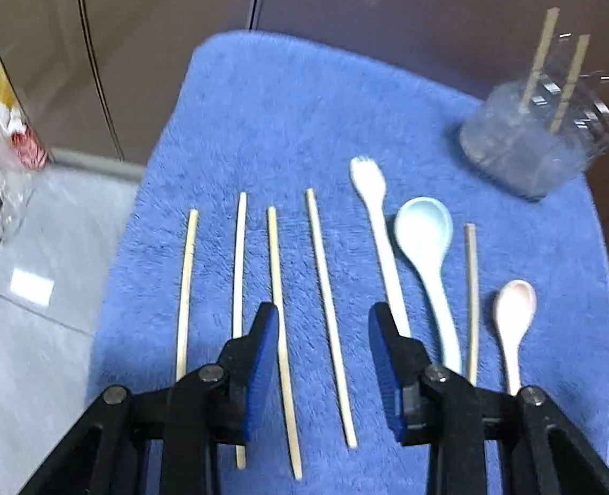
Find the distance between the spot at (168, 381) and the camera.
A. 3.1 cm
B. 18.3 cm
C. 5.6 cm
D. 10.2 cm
B
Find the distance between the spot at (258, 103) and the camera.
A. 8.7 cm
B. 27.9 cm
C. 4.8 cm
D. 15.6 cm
B
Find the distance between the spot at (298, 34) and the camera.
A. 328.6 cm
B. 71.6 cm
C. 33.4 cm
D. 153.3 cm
C
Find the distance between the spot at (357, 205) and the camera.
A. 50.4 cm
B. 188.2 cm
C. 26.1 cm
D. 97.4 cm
C
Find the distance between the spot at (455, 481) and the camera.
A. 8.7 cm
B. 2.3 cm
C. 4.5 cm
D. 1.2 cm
C
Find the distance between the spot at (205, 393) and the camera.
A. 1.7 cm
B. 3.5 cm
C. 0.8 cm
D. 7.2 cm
D
